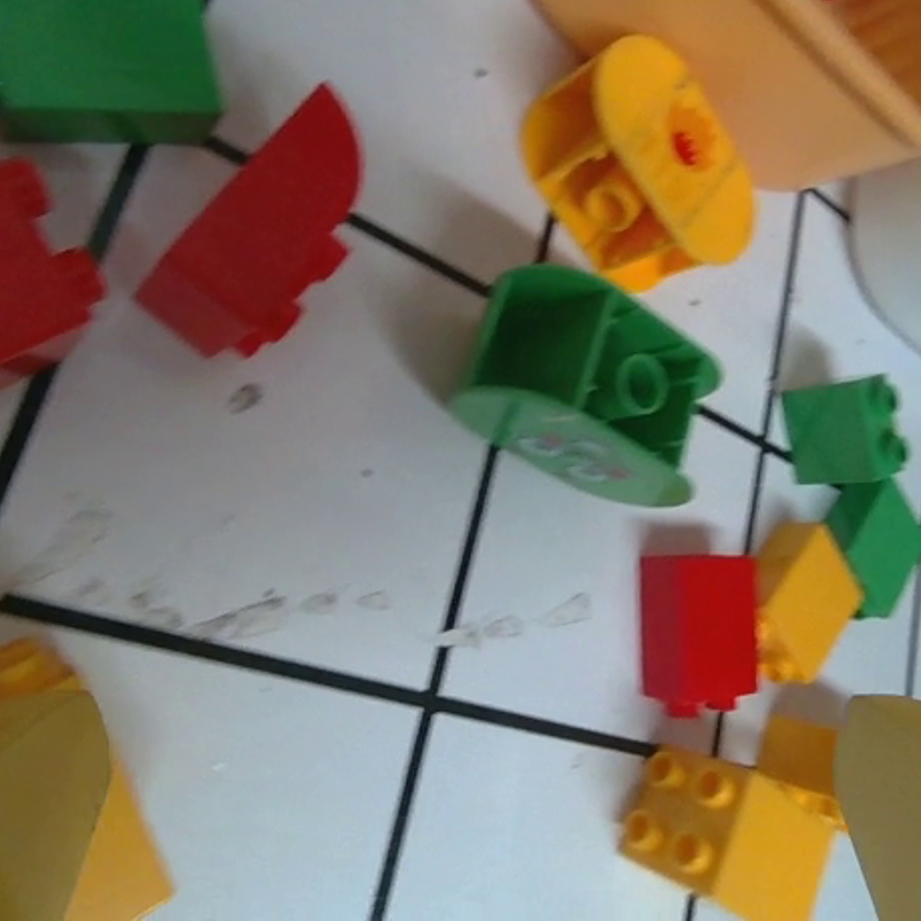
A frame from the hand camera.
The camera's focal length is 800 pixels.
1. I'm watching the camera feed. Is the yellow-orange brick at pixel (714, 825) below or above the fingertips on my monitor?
below
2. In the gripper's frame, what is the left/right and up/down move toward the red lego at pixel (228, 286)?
1.6 in to the left / 1.4 in up
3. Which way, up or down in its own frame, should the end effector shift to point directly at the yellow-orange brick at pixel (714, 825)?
down
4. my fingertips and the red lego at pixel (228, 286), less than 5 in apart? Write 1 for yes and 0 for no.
1
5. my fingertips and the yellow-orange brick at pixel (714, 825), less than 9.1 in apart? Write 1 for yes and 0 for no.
1
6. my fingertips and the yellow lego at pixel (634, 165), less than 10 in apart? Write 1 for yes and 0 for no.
1
